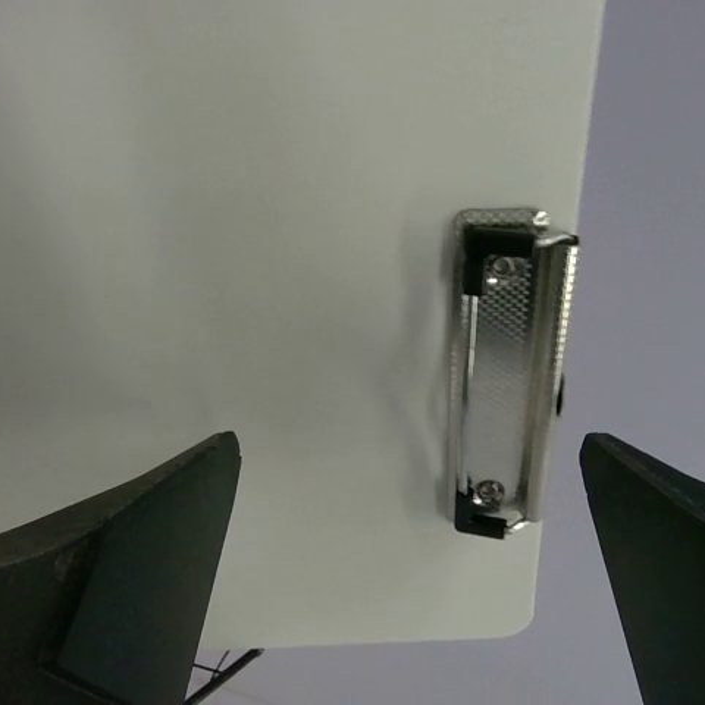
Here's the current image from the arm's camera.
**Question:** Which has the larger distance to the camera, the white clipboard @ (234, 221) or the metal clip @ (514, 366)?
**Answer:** the metal clip

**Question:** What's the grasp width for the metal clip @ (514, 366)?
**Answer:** 3.1 cm

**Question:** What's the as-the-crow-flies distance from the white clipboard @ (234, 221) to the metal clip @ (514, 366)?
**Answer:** 7.8 cm

